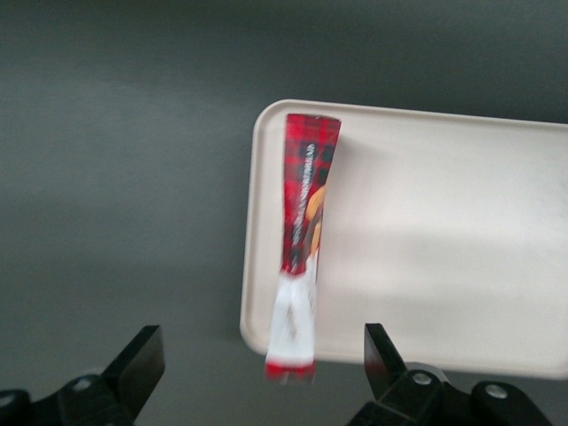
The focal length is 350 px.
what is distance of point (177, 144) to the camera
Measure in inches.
13.9 inches
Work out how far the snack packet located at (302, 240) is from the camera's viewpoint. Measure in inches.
10.1 inches
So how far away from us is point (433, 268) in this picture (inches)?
14.3 inches
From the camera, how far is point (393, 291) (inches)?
14.5 inches
